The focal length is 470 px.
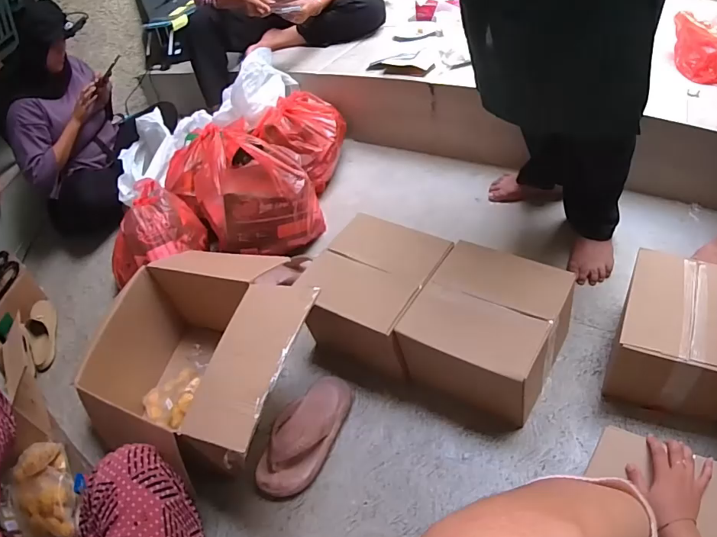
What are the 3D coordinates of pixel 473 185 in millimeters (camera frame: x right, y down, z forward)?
(314, -230, 1253)

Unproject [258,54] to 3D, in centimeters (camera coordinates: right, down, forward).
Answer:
(-35.0, -63.1, 132.9)

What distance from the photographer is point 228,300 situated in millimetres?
1029

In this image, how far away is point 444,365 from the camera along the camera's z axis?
0.736 m

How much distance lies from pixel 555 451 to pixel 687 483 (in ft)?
0.950

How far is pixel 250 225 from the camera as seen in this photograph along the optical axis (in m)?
1.091

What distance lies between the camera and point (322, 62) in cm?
146.1

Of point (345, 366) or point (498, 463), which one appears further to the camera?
point (345, 366)

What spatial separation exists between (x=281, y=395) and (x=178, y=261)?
1.173 ft

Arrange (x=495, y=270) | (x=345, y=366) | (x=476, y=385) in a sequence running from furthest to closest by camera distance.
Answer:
(x=345, y=366) > (x=495, y=270) > (x=476, y=385)

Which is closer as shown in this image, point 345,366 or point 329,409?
point 329,409

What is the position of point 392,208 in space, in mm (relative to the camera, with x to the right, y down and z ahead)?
(92, -162, 1268)

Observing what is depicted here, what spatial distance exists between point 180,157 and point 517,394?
108.8 cm

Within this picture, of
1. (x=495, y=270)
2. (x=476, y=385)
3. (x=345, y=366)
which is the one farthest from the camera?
(x=345, y=366)

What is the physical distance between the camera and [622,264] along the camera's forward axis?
918 mm

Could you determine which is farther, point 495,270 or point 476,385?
point 495,270

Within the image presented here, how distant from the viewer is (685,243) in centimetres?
91.1

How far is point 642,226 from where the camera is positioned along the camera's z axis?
3.289 feet

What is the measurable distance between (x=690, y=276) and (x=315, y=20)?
1521mm

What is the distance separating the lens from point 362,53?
1424 millimetres

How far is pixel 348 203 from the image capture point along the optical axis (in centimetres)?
134.6

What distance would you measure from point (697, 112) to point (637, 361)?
702 millimetres

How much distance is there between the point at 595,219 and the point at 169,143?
1.274 metres
